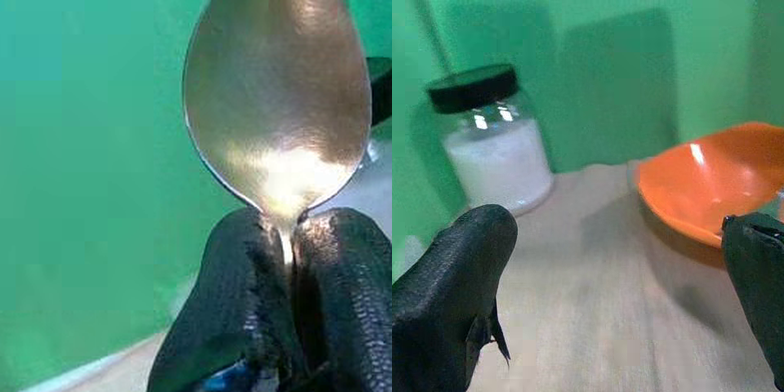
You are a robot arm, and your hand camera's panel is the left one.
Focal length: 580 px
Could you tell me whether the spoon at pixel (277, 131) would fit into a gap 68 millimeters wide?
Yes

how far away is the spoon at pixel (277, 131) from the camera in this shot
11.8 centimeters

